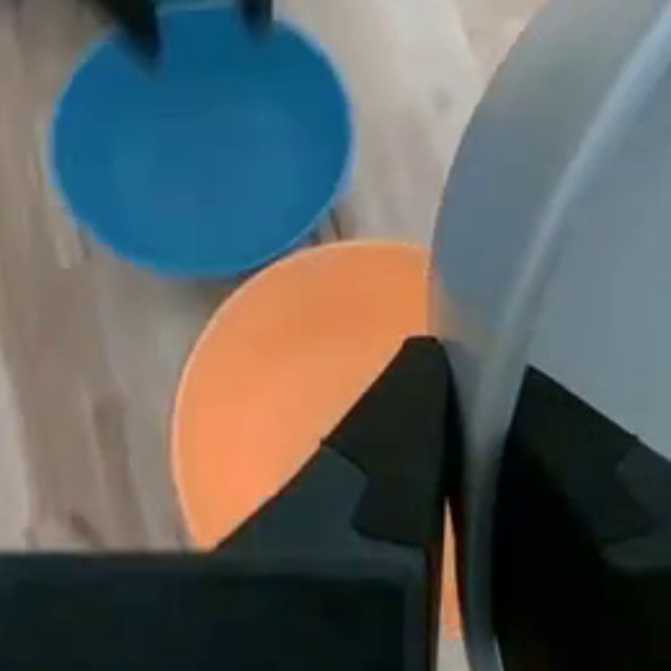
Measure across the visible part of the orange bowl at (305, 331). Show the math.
Physical size ≈ 13.5 cm
Edges: (177, 479), (393, 243)
Size in pixels = sqrt((393 - 177)^2 + (479 - 243)^2) = 320 px
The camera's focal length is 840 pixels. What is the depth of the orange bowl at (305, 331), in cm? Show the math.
Depth = focal length * physical size / size in pixels = 840 * 13.5 / 320 = 35.4 cm
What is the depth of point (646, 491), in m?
0.065
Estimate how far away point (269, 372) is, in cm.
39.0
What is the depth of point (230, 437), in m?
0.375
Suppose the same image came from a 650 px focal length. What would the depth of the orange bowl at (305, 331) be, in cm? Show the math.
Depth = focal length * physical size / size in pixels = 650 * 13.5 / 320 = 27.4 cm
